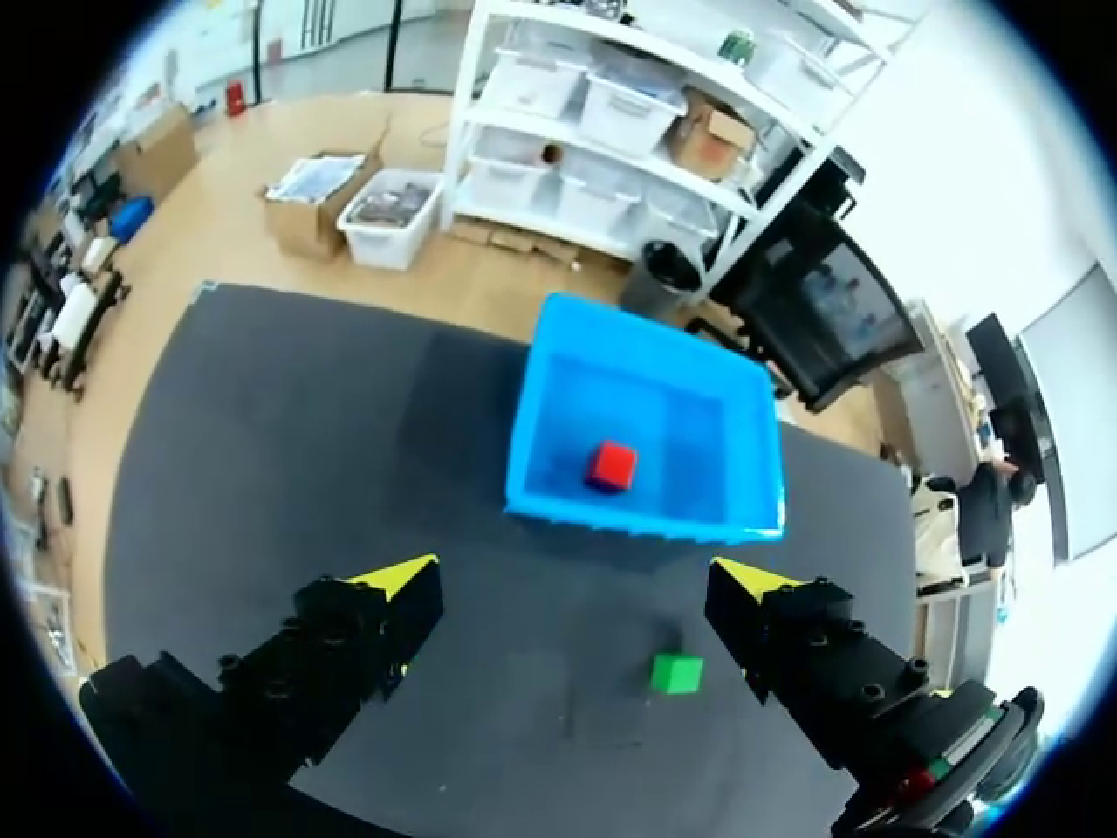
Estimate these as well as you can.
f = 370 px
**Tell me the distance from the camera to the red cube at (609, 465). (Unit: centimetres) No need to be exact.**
That's 28cm.

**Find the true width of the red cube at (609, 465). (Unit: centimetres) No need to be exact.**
Roughly 4cm.

